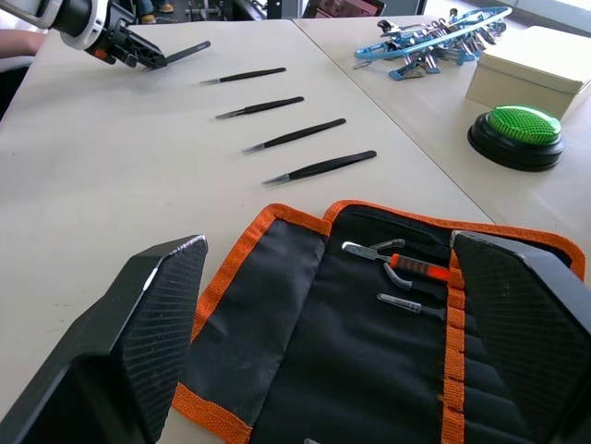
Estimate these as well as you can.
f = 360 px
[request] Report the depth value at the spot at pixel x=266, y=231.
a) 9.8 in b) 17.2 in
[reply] a
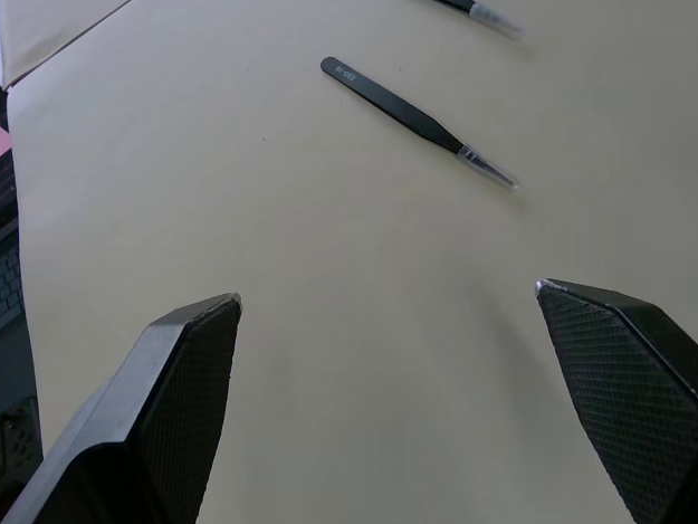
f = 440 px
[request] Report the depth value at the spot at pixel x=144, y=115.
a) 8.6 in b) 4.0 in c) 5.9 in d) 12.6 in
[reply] a
